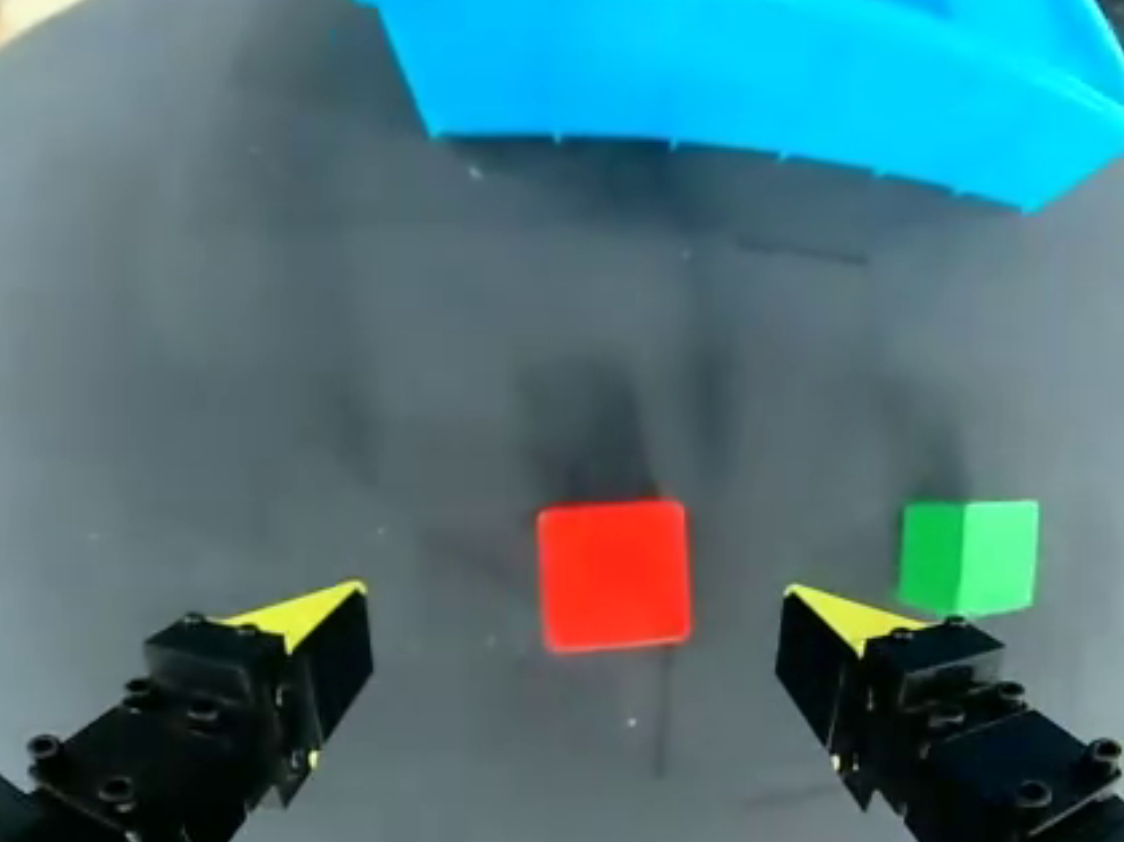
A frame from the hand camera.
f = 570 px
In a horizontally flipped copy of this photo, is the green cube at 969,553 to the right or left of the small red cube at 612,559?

left

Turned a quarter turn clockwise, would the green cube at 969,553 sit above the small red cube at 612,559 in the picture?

no

